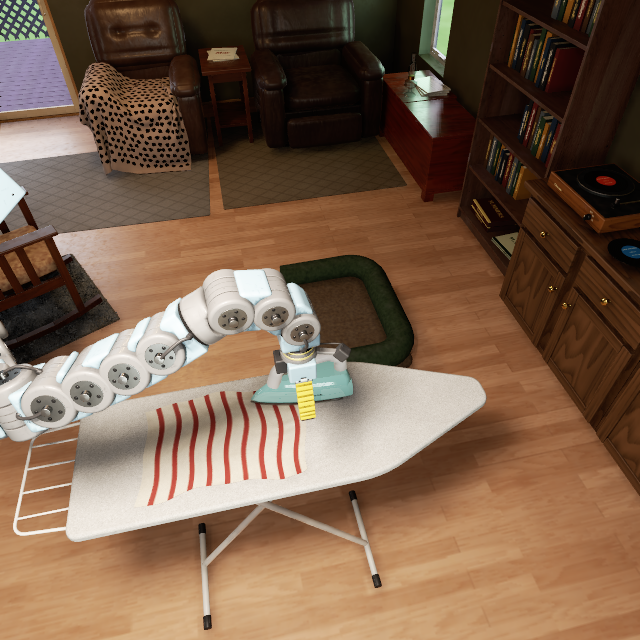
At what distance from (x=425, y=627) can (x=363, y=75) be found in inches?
146.09

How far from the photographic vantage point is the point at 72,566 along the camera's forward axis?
197.0 cm

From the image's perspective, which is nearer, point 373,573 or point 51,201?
point 373,573

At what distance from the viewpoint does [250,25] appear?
15.337 feet

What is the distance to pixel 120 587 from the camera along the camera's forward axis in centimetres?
191.4

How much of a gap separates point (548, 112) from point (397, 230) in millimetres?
1251

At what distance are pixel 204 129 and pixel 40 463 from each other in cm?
281.5

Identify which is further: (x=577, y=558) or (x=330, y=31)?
(x=330, y=31)

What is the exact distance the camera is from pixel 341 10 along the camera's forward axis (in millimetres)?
4264

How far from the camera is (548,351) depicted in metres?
2.46

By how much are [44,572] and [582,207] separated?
101.84 inches

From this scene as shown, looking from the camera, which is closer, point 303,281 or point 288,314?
point 288,314

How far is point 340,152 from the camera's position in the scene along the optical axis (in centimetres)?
430.0

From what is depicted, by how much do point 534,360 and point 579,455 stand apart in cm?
55.5

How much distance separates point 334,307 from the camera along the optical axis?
9.241 feet

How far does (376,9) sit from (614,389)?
4261 mm

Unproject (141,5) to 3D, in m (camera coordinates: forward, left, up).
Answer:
(3.999, 1.395, 2.457)

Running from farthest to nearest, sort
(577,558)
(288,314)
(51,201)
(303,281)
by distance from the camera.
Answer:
(51,201) > (303,281) > (577,558) > (288,314)

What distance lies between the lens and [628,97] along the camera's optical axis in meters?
2.33

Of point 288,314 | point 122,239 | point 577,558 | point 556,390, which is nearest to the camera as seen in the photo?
point 288,314

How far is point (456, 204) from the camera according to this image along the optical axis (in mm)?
3723

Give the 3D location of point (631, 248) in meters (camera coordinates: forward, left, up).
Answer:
(1.956, -1.191, 0.273)

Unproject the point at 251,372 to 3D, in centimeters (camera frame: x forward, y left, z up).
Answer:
(263.8, 35.3, -27.1)
